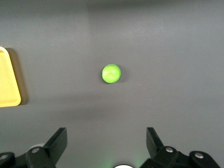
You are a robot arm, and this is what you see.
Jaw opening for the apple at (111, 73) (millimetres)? 76mm
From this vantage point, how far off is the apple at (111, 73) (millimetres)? 513mm
